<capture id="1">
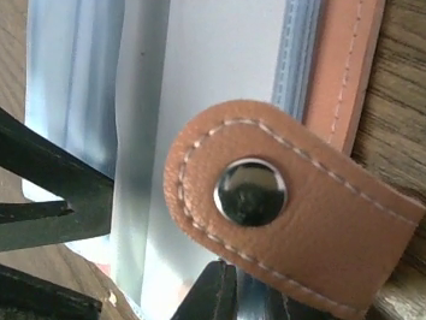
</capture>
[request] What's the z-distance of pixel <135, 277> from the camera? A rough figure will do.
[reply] 13 cm
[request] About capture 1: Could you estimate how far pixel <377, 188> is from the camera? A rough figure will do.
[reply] 6 cm
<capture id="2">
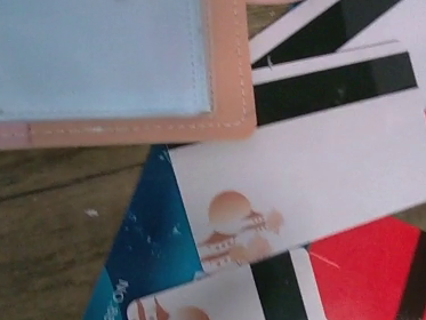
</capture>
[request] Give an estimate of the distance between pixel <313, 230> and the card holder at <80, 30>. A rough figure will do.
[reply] 8 cm
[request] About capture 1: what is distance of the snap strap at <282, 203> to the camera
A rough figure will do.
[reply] 6 cm
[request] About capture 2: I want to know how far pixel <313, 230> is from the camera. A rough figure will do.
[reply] 13 cm
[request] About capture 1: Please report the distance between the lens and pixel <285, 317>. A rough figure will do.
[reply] 7 cm
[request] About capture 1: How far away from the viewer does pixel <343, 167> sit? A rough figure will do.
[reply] 6 cm
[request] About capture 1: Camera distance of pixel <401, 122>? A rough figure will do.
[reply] 8 cm
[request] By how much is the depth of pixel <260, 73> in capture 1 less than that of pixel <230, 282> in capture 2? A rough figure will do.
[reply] 4 cm
